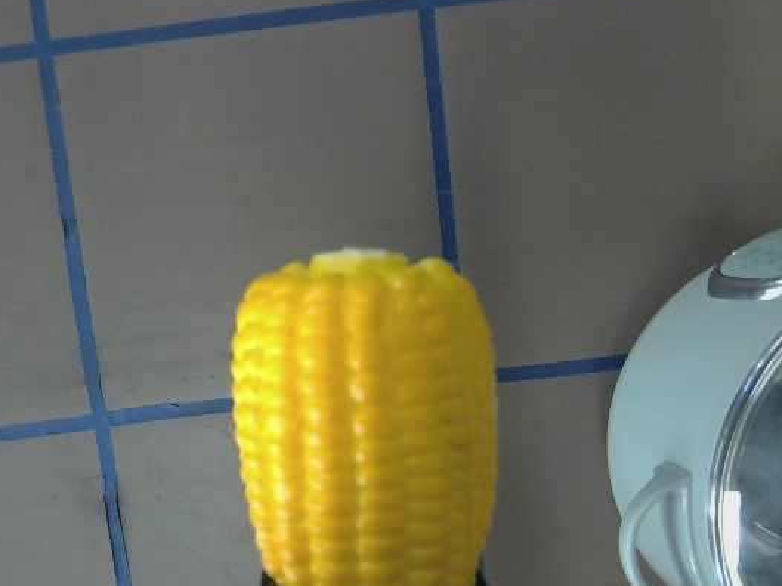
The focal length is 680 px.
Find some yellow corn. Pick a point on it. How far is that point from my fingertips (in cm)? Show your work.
Where the fingertips would meet: pixel (365, 585), depth: about 16.0 cm
Yellow corn: pixel (362, 366), depth: about 11.4 cm
Ahead = object depth - fingertip depth = 11.4 - 16.0 = -4.6 cm
Right of the fingertips: about -0.4 cm
Down from the fingertips: about -5.3 cm
Total distance = sqrt(ahead^2 + right^2 + down^2) = sqrt((-4.6)^2 + (-0.4)^2 + (-5.3)^2) = 7.0 cm
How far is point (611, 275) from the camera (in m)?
0.438
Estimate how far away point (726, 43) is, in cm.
42.1
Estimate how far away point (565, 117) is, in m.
0.427
